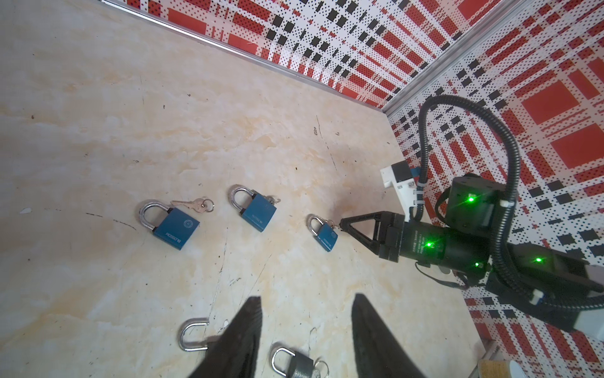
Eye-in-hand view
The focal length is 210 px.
Prompt: Would the horizontal pixel coordinate of the centre be smaller than that of the blue padlock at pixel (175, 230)?
Response: No.

Prompt: Would the left arm have the shorter reach to the key at pixel (198, 205), if arms stood at the photo's left and right edges?
Response: Yes.

